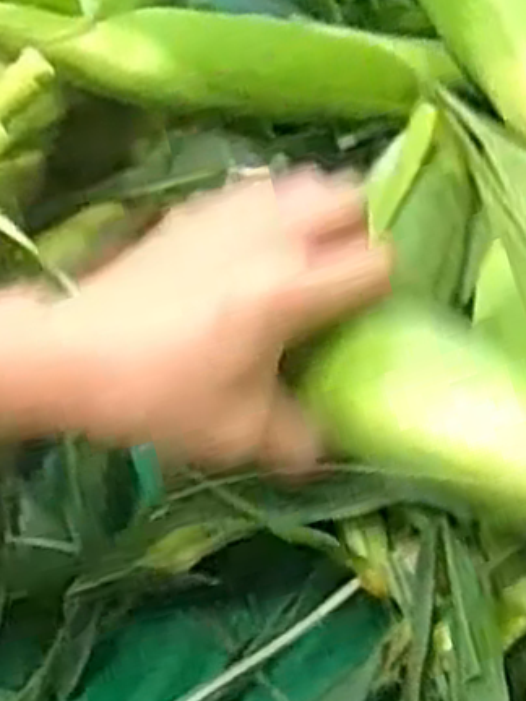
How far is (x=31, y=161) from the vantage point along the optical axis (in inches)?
28.18

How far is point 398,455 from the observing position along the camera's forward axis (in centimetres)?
41.7

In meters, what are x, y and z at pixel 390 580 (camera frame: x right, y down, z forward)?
(0.055, 0.099, 0.495)

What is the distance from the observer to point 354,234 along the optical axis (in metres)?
0.436

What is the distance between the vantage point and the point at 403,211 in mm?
616

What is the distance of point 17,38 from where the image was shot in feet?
2.158

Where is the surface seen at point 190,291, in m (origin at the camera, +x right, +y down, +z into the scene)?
(-0.024, -0.020, 0.416)

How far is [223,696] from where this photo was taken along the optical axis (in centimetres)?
53.8

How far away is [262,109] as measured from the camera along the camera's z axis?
660 mm

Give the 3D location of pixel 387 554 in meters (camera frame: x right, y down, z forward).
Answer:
(0.053, 0.087, 0.492)

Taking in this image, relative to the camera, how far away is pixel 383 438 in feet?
1.366

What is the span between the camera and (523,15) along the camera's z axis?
61.7 cm

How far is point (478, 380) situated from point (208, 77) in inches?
11.92
